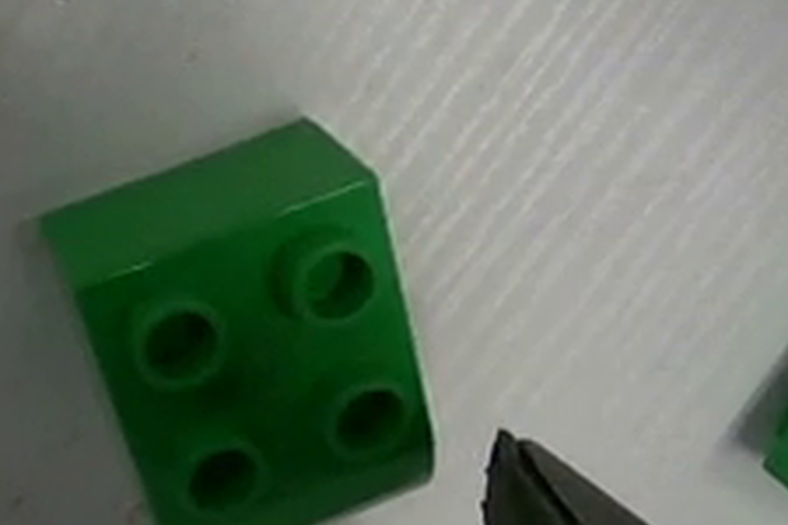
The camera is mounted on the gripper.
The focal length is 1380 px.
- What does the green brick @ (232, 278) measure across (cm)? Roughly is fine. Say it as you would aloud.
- three centimetres
